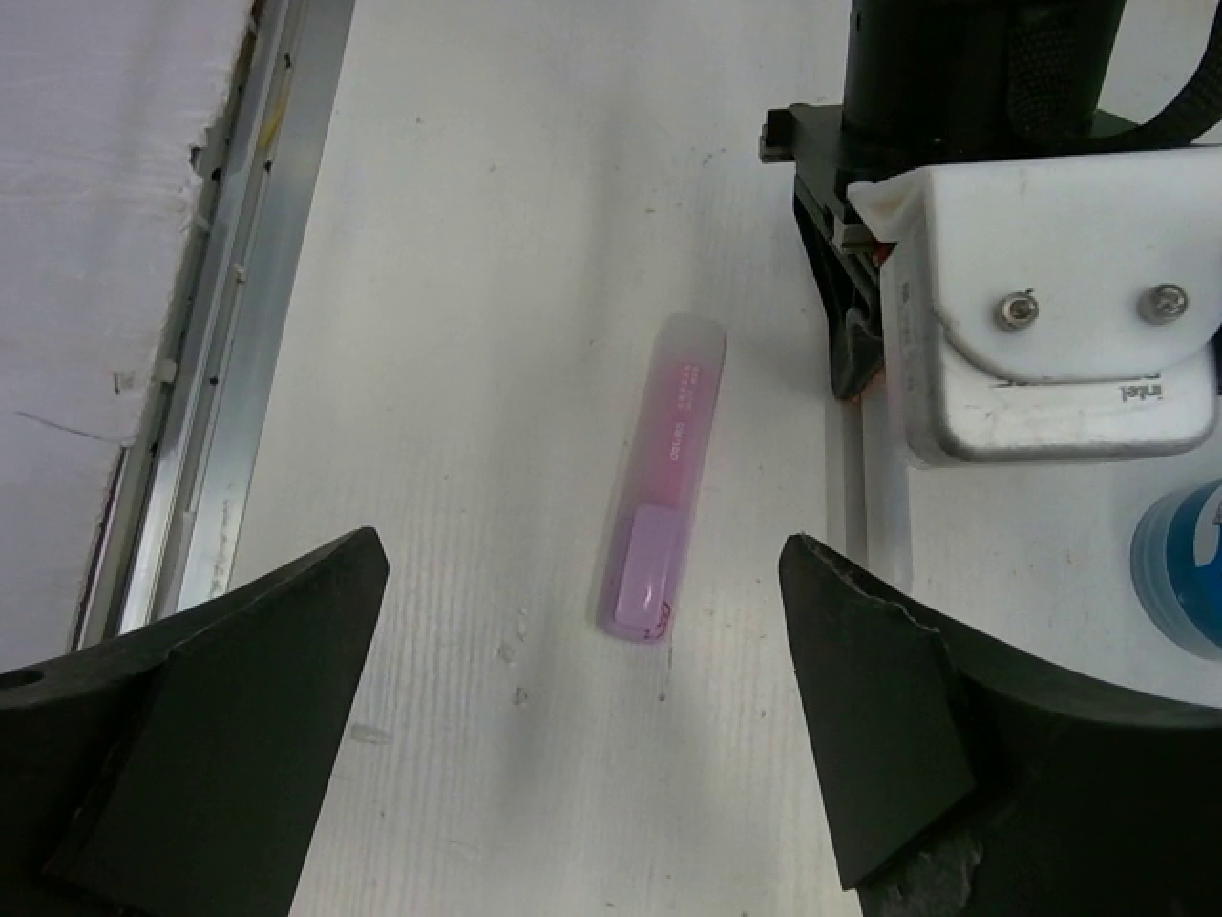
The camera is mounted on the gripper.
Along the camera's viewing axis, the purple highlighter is 25 centimeters out.
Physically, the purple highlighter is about 12 centimeters in length.
